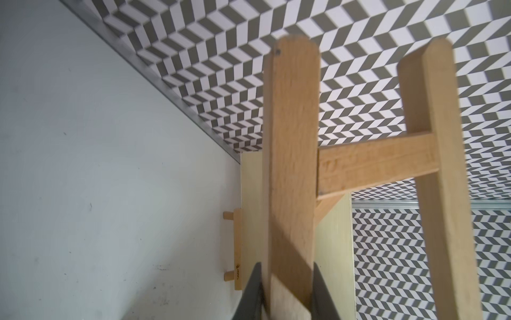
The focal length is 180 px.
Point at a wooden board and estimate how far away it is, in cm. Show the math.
Position in the image: (357, 166)
Edge pixels: (372, 140), (379, 184)
Apparent span = sqrt((379 - 372)^2 + (184 - 140)^2) = 45 px
Real span ≈ 2.1 cm
Depth = focal length * real span / apparent span = 180 * 2.1 / 45 = 8.4 cm
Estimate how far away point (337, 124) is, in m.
0.436
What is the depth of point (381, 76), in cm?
31.0
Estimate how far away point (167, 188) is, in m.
0.382
